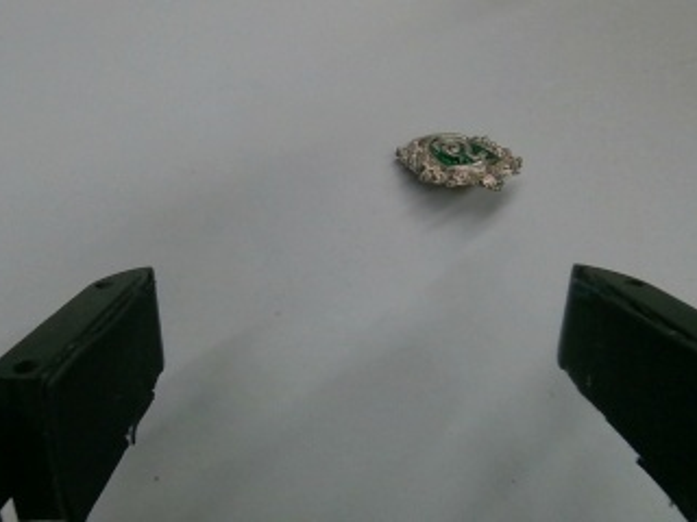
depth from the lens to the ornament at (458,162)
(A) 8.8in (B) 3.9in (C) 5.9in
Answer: (C)
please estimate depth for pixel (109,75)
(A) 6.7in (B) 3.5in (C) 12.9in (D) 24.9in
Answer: (A)
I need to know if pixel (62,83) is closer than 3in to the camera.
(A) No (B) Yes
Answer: (A)
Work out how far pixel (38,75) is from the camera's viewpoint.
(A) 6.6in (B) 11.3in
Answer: (A)
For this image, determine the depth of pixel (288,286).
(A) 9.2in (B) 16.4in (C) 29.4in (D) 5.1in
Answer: (D)
